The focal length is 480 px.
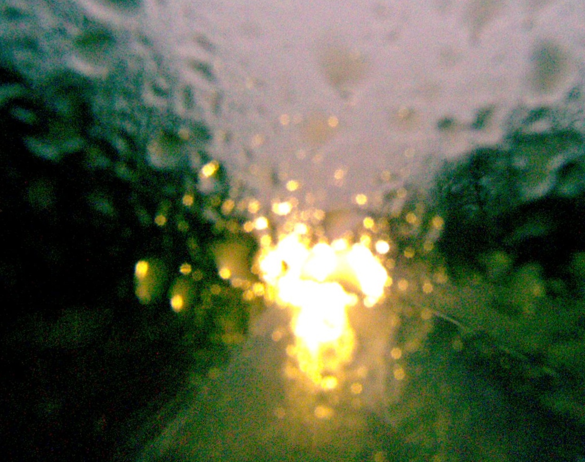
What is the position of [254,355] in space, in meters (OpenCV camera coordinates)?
(-0.59, 2.02, 7.67)

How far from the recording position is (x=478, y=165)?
48.3m

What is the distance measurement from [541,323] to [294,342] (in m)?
5.21

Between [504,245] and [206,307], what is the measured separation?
21.3m

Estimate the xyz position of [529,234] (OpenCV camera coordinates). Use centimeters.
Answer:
(1375, 24, 2644)

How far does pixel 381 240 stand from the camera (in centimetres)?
6983

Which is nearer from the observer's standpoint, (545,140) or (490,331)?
(490,331)

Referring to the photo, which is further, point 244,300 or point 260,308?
point 244,300

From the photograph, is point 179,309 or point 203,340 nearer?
point 203,340

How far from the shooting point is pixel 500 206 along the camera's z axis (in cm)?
3950

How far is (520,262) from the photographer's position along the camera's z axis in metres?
26.7

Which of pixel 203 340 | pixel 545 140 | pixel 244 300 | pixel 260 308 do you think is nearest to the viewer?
pixel 203 340

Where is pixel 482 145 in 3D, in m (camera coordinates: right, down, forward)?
(21.06, -9.37, 51.41)

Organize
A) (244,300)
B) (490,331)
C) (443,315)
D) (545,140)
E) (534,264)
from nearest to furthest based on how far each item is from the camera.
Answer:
(490,331) → (443,315) → (244,300) → (534,264) → (545,140)

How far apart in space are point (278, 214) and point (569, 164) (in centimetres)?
3769

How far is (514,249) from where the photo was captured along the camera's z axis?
29.2m

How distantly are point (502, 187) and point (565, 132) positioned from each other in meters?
10.3

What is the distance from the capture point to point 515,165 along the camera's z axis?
39.8 m

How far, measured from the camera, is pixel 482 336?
838 centimetres

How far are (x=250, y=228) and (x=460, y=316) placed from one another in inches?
1969

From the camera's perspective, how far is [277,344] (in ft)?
28.6

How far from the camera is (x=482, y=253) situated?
32.8 metres

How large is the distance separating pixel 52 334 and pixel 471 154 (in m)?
45.4
